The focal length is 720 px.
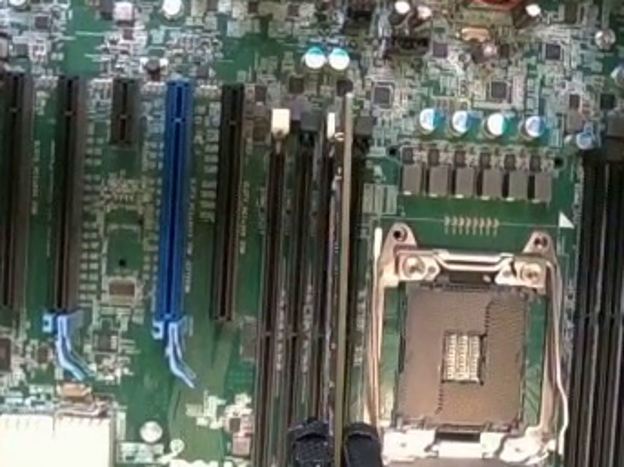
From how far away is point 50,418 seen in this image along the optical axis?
10.37 inches

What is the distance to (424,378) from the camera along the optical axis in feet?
0.926

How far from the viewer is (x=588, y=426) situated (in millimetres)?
289

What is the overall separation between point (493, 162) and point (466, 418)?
0.101 metres

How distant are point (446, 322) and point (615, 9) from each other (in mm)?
141

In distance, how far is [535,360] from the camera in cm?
28.7

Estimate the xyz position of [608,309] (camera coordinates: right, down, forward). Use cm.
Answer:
(11.6, 3.0, 28.5)

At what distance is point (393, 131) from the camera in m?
0.282

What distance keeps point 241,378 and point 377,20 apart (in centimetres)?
14.9

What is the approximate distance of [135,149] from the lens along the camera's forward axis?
0.894 ft

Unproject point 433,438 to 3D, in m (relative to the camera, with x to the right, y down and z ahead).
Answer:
(0.048, 0.081, 0.281)

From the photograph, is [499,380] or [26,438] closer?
[26,438]

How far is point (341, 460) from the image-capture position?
14.2 cm

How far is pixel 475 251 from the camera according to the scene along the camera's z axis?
28.4 centimetres

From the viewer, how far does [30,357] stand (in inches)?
10.66

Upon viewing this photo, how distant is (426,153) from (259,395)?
0.115 meters

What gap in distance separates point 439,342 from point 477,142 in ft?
0.262

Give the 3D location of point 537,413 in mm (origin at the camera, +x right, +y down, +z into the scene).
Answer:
(89, 72, 287)

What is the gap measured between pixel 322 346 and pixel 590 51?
0.157m
